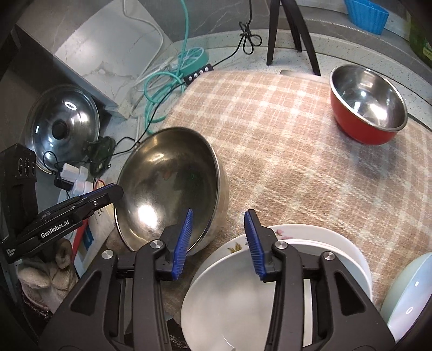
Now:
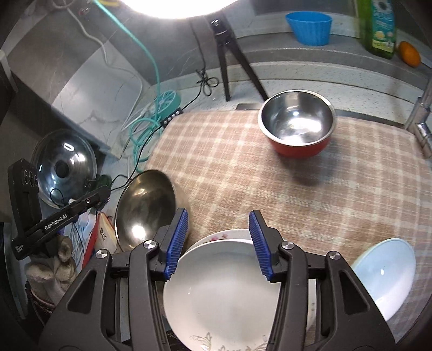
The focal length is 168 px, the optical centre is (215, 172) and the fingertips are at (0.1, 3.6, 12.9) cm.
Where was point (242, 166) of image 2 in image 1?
[297, 140]
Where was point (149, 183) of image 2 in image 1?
[167, 147]
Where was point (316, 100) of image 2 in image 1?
[385, 86]
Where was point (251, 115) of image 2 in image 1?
[304, 83]
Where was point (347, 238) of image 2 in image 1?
[397, 244]
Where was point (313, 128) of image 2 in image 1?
[379, 115]
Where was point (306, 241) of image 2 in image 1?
[362, 243]
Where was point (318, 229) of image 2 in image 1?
[376, 231]
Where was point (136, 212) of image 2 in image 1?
[145, 185]
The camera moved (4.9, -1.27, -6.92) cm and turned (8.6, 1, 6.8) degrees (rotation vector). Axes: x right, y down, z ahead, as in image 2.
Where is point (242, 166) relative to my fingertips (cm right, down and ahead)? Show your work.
Same point in image 1: (297, 140)
Lens distortion: too large to triangulate
Depth ≈ 25.1 cm
Right of the camera = (x - centre x) × depth / focal length = (242 - 215) × 25.1 / 168 = 4.0 cm
Down from the camera = (y - centre y) × depth / focal length = (166 - 172) × 25.1 / 168 = -0.9 cm
From the fingertips = (right, down, depth) - fingertips = (4.0, -0.9, 25.1) - (0.1, 3.6, 12.9) = (3.9, -4.5, 12.2) cm
If I closed now, would that point be between the fingertips? no
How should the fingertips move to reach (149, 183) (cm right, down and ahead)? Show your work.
Same point in image 1: (167, 147)
Lens distortion: too large to triangulate
Depth ≈ 25.2 cm
Right of the camera ≈ -10.5 cm
Down from the camera ≈ 1.7 cm
From the fingertips = (right, down, depth) - fingertips = (-10.5, 1.7, 25.2) - (0.1, 3.6, 12.9) = (-10.6, -1.9, 12.3) cm
If I closed now, would that point be between the fingertips? no
